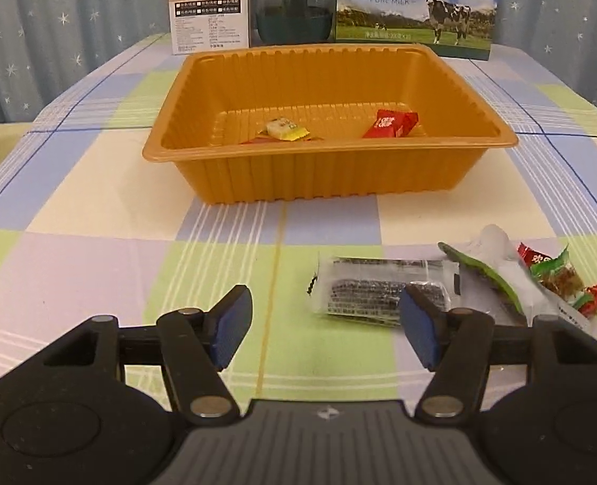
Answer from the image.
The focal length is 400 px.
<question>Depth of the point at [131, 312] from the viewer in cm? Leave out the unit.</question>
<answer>22.8</answer>
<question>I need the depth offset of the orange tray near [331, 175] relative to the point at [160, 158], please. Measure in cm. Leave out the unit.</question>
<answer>4.3</answer>
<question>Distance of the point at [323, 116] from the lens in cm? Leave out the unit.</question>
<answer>40.0</answer>
